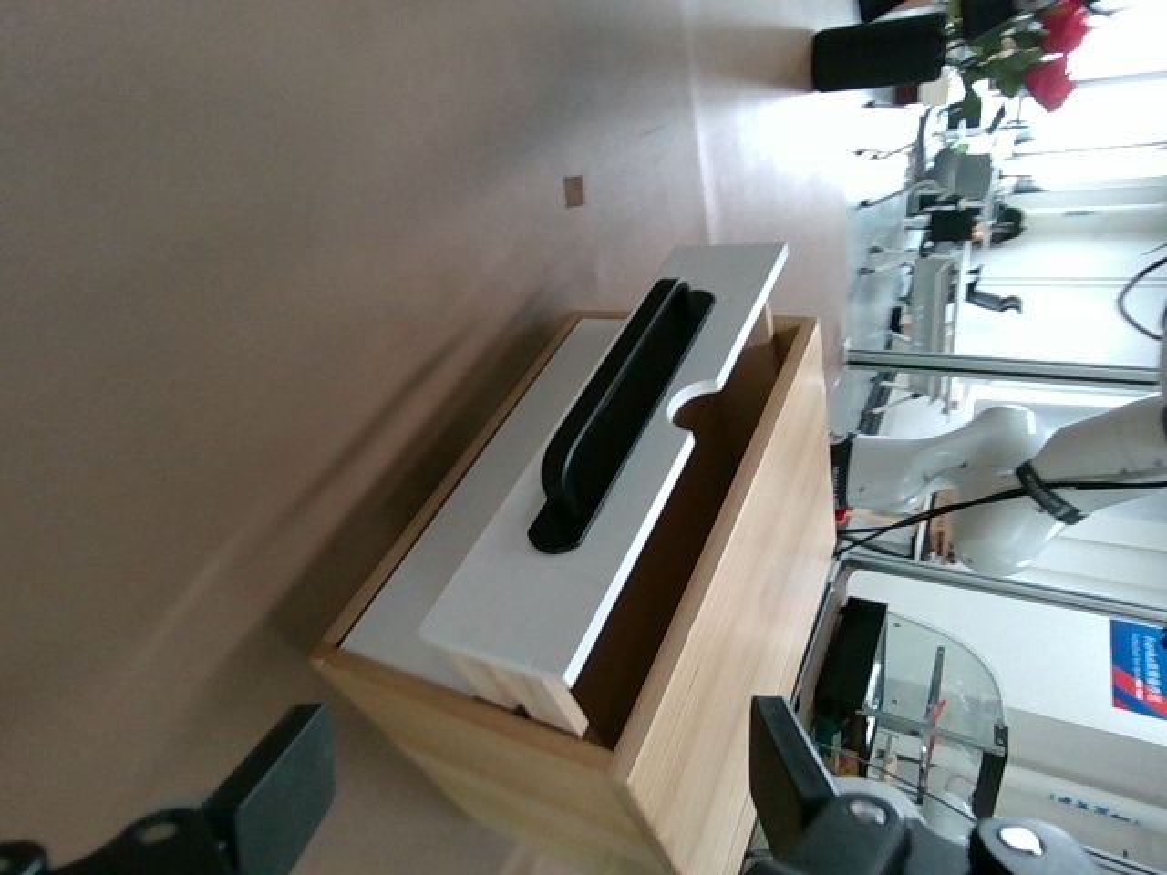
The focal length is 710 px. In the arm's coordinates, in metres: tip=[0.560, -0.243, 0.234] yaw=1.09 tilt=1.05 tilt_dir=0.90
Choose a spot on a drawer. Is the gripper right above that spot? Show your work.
Drawer: at (580, 720)
Spot straight below the gripper: (52, 534)
Offset right in the image ≈ 0.118 m
Offset up in the image ≈ -0.098 m
Image right, in the arm's axes = (cos(yaw), sin(yaw)) = (cos(1.09), sin(1.09)) = (0.462, 0.887)
Image up, in the arm's axes = (-sin(yaw), cos(yaw)) = (-0.887, 0.462)
Move = offset right × image right + offset up × image up = 0.118 × (0.462, 0.887) + (-0.098) × (-0.887, 0.462) = (0.141, 0.059) m
Target = tip + move = (0.560, -0.243) + (0.141, 0.059) = (0.701, -0.184) m
Length of the move = √(0.141² + 0.059²) = 0.153 m
Lined up (within 0.02 m)? 0.153 ≥ 0.02, so no
